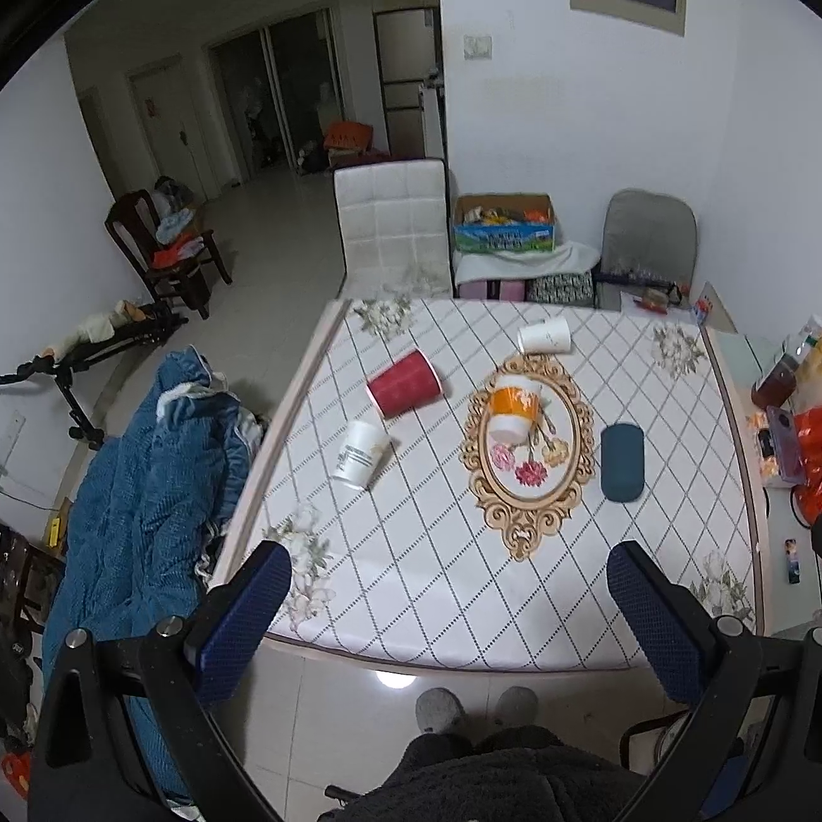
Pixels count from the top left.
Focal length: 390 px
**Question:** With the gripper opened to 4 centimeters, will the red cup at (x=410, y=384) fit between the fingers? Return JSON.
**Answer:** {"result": false}

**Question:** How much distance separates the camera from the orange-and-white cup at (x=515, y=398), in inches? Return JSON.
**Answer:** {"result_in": 22.7}

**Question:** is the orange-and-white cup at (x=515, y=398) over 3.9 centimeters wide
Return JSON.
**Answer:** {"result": true}

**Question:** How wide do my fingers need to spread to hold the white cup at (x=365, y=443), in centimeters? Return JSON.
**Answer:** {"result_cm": 6.1}

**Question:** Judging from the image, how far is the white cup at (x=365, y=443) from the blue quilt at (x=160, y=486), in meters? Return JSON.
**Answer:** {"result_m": 0.727}

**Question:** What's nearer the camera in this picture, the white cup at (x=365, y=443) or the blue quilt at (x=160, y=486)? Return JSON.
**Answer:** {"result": "white cup"}

